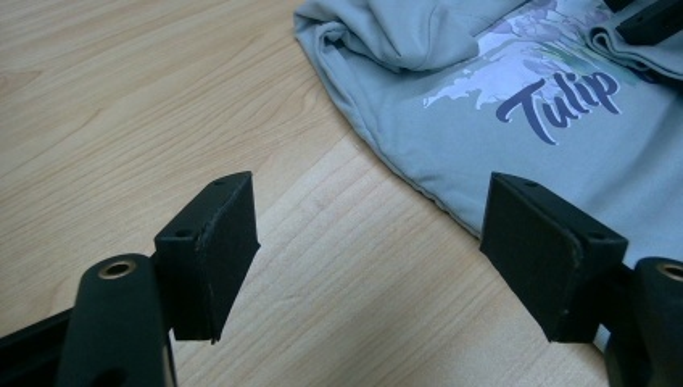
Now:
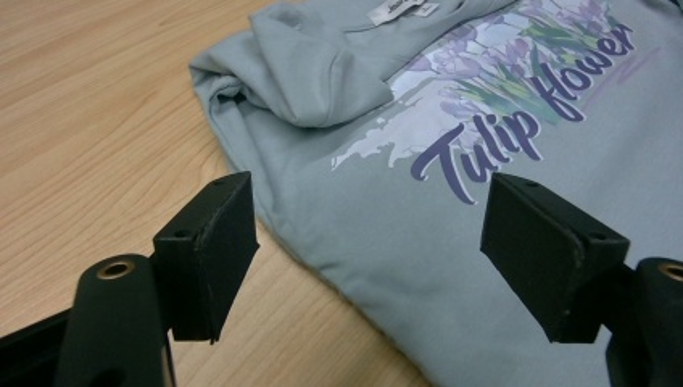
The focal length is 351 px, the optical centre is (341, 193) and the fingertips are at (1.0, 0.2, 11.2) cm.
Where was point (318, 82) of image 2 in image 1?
[418, 29]
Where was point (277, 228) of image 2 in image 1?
[382, 145]
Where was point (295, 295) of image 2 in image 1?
[390, 202]
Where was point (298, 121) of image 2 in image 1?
[401, 59]
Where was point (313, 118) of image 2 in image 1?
[413, 58]
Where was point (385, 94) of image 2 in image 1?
[474, 48]
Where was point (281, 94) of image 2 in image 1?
[385, 36]
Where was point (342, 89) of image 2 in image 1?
[438, 38]
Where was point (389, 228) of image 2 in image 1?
[477, 156]
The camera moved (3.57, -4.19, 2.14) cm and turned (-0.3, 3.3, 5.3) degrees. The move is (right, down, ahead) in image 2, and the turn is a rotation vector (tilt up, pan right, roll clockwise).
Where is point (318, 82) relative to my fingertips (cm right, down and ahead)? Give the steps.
In image 1: (418, 29)
Lens distortion: small
With the camera's turn undone = (418, 29) rotated by (0.3, -3.3, -5.3) degrees = (382, 23)
Parallax in x = 382 − 318 = 64 px
Pixels from centre = 382 − 341 = 41 px
Depth = (focal length × move right − pixels from centre × move ahead) ÷ parallax = (351 × 3.57 − 41 × 2.14) ÷ 64 = (1253.07 − 87.74) ÷ 64 = 1165.33 ÷ 64 = 18.2 cm
Right of the camera = (x − centre x) × depth ÷ focal length = (318 − 341) × 18.2 ÷ 351 = -1.2 cm
Down from the camera = (y − centre y) × depth ÷ focal length = (82 − 193) × 18.2 ÷ 351 = -5.8 cm
From the fingertips = (right, down, depth) − fingertips = (-1.2, -5.8, 18.2) − (1.0, 0.2, 11.2) = (-2.2, -6.0, 7.0) cm
Between the fingers? no
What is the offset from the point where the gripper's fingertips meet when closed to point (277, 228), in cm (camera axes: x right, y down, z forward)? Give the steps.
In image 1: (382, 145)
Lens distortion: small
With the camera's turn undone = (382, 145) rotated by (0.3, -3.3, -5.3) degrees = (357, 141)
Parallax in y = 141 − 228 = -87 px
Pixels from centre = 141 − 193 = -52 px
Depth = (focal length × move down − pixels from centre × move ahead) ÷ parallax = (351 × (-4.19) − (-52) × 2.14) ÷ (-87) = (-1470.69 − (-111.28)) ÷ (-87) = -1359.41 ÷ (-87) = 15.6 cm
Right of the camera = (x − centre x) × depth ÷ focal length = (277 − 341) × 15.6 ÷ 351 = -2.8 cm
Down from the camera = (y − centre y) × depth ÷ focal length = (228 − 193) × 15.6 ÷ 351 = 1.6 cm
From the fingertips = (right, down, depth) − fingertips = (-2.8, 1.6, 15.6) − (1.0, 0.2, 11.2) = (-3.8, 1.4, 4.4) cm
Between the fingers? no
